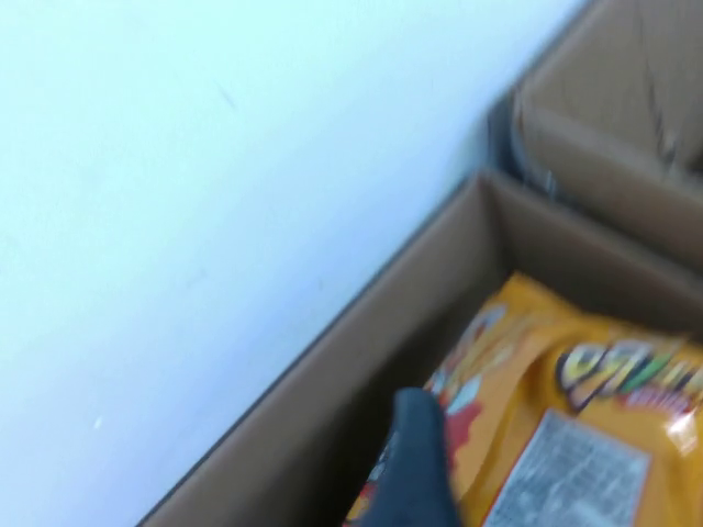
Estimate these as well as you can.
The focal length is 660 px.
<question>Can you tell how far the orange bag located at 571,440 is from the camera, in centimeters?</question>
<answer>19.5 centimeters</answer>
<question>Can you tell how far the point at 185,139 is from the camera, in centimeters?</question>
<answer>23.8 centimeters</answer>
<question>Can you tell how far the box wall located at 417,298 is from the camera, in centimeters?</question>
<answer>36.4 centimeters</answer>
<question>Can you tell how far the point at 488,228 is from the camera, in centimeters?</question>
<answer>37.5 centimeters</answer>
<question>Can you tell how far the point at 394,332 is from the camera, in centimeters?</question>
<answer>36.4 centimeters</answer>
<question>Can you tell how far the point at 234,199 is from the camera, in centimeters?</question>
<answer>26.5 centimeters</answer>
